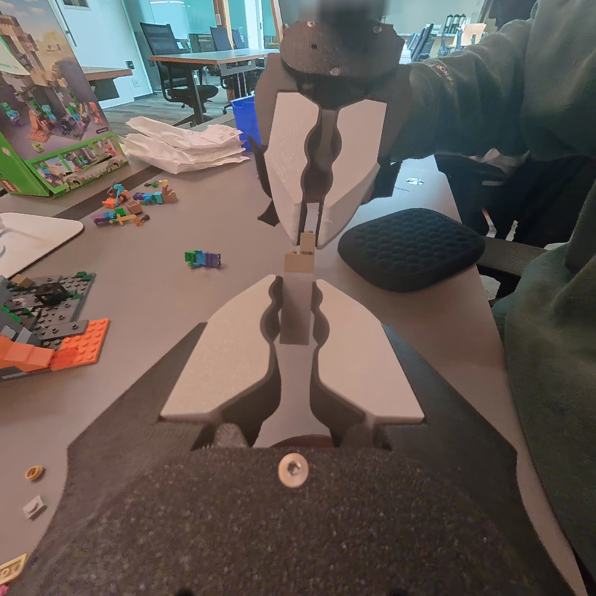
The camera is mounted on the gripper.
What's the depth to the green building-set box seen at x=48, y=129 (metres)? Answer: 0.408m.
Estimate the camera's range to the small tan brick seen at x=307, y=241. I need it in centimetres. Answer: 13.1cm.
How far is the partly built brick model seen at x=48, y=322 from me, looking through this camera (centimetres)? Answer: 23.9cm.
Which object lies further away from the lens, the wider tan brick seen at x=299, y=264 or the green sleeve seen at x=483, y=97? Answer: The green sleeve.
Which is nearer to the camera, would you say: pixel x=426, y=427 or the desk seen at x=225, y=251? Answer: Pixel x=426, y=427.
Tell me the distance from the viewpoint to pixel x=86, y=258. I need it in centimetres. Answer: 31.5cm.
